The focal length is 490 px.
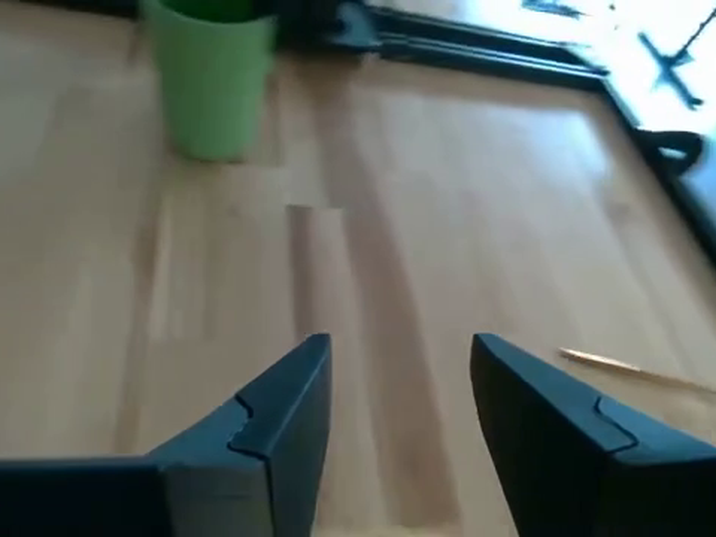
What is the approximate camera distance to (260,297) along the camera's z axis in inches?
12.75

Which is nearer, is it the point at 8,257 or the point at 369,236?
the point at 8,257

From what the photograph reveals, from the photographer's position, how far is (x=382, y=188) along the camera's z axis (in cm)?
41.2

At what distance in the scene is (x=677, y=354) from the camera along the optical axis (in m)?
0.387

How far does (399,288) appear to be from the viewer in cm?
35.6

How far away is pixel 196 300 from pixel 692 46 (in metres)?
3.607

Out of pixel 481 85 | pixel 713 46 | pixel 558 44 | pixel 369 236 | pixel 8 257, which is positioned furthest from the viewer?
pixel 713 46

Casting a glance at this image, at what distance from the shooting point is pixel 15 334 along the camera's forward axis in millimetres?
272

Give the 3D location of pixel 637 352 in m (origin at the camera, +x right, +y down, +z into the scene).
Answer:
(0.221, 0.067, 0.378)

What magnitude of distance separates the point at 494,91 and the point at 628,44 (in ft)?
9.976

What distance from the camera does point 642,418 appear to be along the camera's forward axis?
67mm

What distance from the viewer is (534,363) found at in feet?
0.290

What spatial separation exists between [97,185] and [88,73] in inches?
5.05

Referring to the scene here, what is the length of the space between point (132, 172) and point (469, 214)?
0.272 meters

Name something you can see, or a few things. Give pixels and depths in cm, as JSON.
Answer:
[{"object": "fork", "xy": [606, 361], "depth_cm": 36.2}, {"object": "cup", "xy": [218, 75], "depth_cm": 31.7}]

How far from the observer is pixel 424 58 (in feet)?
1.764

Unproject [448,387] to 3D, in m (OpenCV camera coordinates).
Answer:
(0.060, 0.079, 0.320)

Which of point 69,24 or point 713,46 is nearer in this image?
point 69,24
